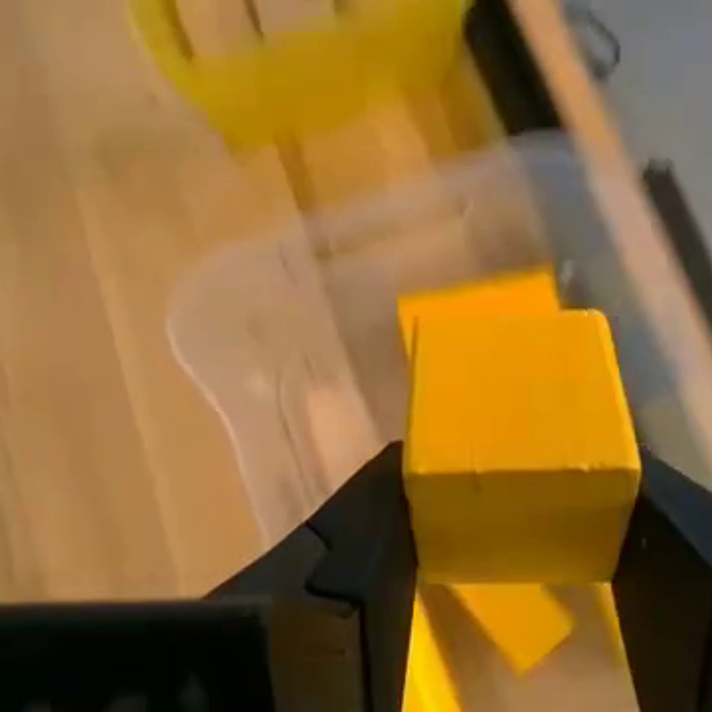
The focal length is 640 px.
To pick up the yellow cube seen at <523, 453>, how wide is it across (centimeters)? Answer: Close to 2.9cm.
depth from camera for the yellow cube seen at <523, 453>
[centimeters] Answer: Roughly 8.1cm from the viewpoint.
